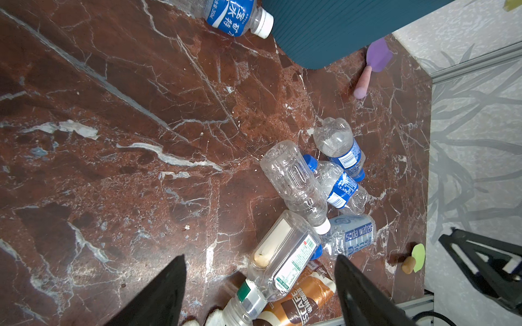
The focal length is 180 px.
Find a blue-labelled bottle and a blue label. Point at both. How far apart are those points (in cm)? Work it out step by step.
Blue-labelled bottle: at (334, 139), depth ≈ 30.7 cm
Blue label: at (345, 188), depth ≈ 33.6 cm
Gap in the image plane ≈ 8.6 cm
Depth gap = 33.6 - 30.7 = 2.9 cm
Total distance = sqrt(gap in the image plane^2 + depth gap^2) = sqrt(8.6^2 + 2.9^2) = 9.1 cm
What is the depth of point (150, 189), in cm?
22.4
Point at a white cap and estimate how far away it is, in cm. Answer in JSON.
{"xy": [263, 30], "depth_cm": 26.9}
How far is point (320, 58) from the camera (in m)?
0.326
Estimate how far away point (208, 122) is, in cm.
26.2
